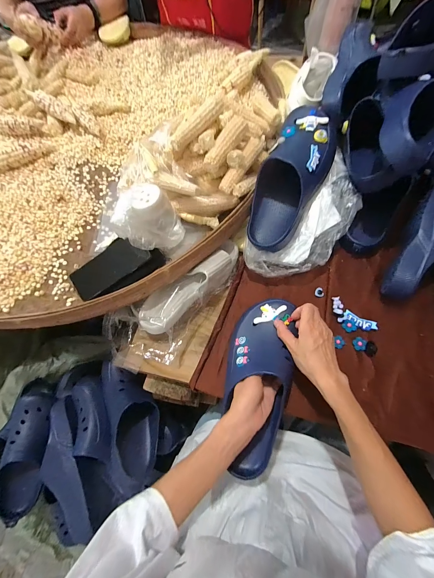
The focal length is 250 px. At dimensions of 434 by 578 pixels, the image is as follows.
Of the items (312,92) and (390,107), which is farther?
(312,92)

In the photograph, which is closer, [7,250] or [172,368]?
[172,368]

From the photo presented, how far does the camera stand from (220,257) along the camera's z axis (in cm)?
52.0

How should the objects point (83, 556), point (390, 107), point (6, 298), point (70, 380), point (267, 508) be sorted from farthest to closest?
point (70, 380), point (6, 298), point (390, 107), point (267, 508), point (83, 556)

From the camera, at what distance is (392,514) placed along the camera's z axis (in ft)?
1.039

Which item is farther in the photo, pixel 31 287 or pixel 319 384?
pixel 31 287

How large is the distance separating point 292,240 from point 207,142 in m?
0.260

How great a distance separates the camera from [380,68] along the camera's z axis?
1.564 feet

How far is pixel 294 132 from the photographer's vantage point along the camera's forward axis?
512 millimetres

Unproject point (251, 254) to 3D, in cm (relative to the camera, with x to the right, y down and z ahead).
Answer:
(7.4, -7.4, 54.2)

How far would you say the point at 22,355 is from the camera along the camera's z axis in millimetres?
997

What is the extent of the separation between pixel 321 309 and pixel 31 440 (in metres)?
0.744

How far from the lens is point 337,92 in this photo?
1.760 ft

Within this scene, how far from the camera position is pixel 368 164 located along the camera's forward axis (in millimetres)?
549

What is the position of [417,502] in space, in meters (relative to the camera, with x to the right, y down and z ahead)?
(0.253, 0.270, 0.315)

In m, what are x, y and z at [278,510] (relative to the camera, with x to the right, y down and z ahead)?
(0.103, 0.370, 0.417)

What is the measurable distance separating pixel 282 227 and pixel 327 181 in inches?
5.92

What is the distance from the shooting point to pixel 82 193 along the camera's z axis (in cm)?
67.6

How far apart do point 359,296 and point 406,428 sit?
0.799ft

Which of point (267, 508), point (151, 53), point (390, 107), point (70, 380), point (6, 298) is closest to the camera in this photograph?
point (267, 508)

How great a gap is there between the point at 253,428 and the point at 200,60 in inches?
43.73

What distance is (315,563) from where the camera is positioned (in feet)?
1.201

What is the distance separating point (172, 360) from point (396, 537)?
1.312 ft
